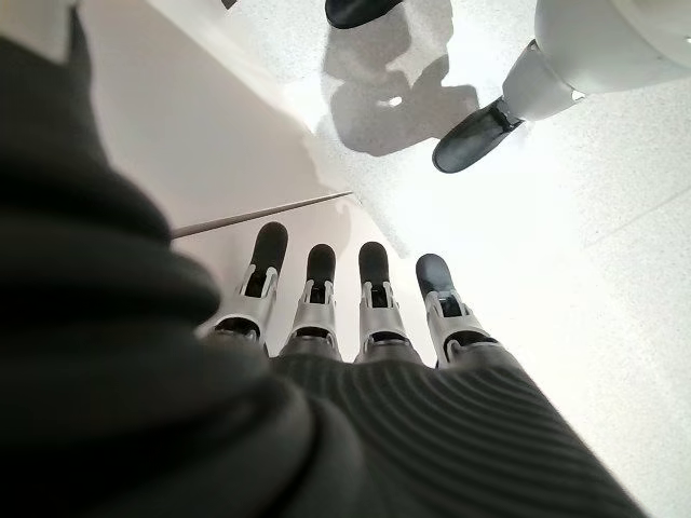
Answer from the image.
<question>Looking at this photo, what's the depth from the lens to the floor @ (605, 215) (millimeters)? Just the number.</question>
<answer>489</answer>
